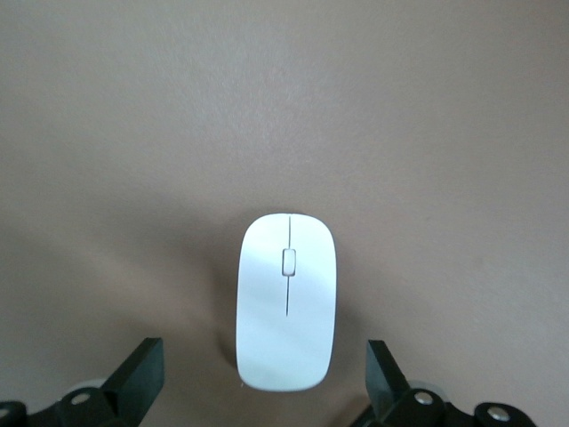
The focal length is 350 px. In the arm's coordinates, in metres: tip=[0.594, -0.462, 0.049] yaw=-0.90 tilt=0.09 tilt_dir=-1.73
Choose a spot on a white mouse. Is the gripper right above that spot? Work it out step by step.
White mouse: pixel (286, 302)
Where the gripper would land: (265, 312)
Error right in the image: about 0.012 m
Error up in the image: about 0.006 m
Image right, in the arm's axes = (cos(yaw), sin(yaw)) = (cos(-0.90), sin(-0.90)) = (0.622, -0.783)
Image up, in the arm's axes = (-sin(yaw), cos(yaw)) = (0.783, 0.622)
Move = error right * image right + error up * image up = 0.012 * (0.622, -0.783) + 0.006 * (0.783, 0.622) = (0.012, -0.006) m
New position = tip + move = (0.594, -0.462) + (0.012, -0.006) = (0.606, -0.468) m
Length of the move = sqrt(0.012^2 + (-0.006)^2) = 0.013 m
Lined up (within 0.02 m)? 0.013 < 0.02, so yes
